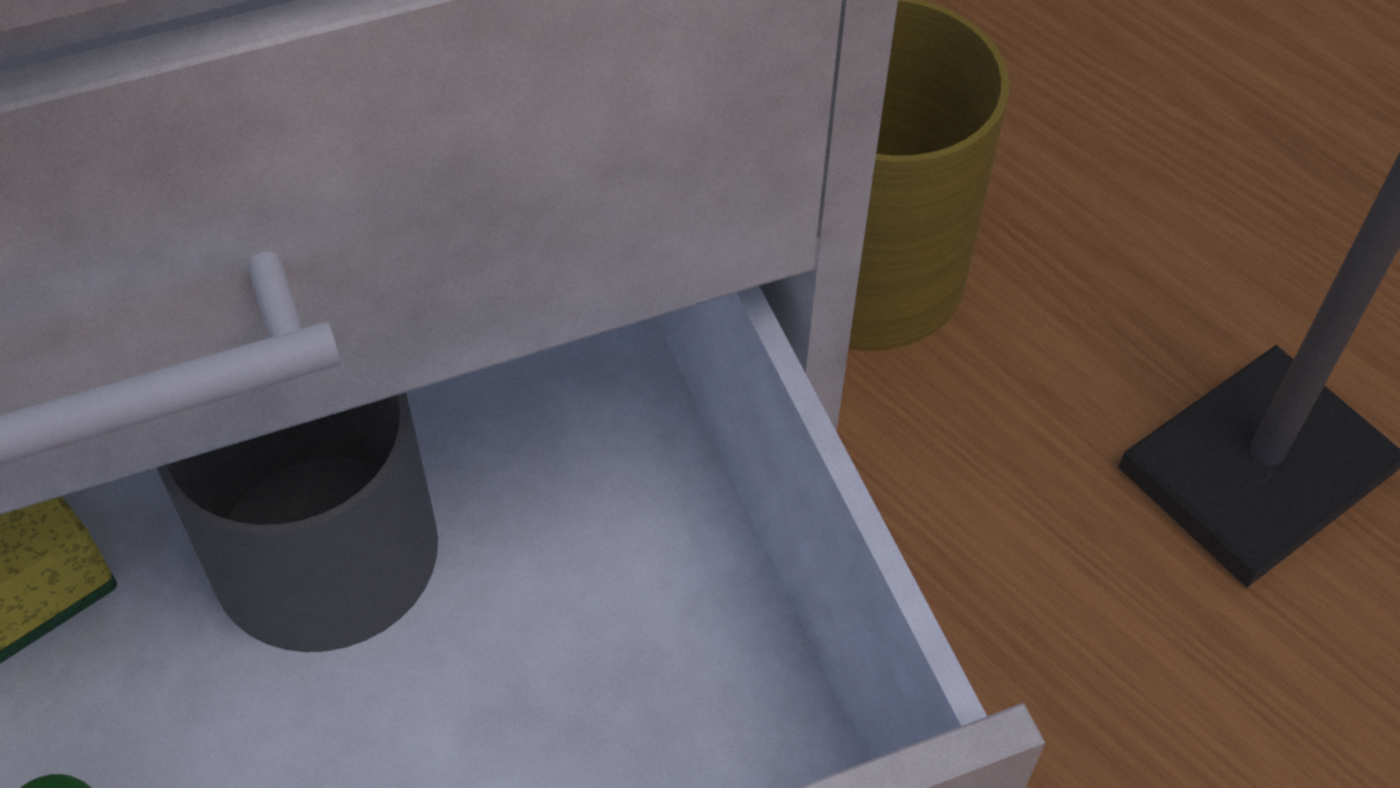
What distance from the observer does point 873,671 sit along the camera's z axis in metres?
0.525

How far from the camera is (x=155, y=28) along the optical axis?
0.548 m

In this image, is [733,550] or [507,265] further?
[733,550]

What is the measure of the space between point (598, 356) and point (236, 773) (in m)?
0.211

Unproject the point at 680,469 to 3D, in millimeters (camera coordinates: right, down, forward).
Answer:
(-7, 29, 633)

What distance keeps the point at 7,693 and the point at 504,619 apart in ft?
0.566

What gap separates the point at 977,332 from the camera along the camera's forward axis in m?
0.696

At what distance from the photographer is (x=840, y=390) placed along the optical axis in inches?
22.73

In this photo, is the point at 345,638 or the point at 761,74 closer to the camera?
the point at 761,74

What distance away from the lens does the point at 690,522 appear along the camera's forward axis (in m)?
0.619

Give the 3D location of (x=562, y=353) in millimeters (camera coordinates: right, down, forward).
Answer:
(-55, -16, 664)

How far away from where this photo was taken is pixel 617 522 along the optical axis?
0.619 meters

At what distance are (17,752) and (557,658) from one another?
18.5 centimetres

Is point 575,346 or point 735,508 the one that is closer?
point 735,508

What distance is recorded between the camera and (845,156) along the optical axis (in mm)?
477

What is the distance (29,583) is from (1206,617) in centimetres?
42.0

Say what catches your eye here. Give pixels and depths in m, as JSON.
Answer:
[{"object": "mug", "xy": [327, 555], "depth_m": 0.538}]

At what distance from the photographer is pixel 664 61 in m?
0.404
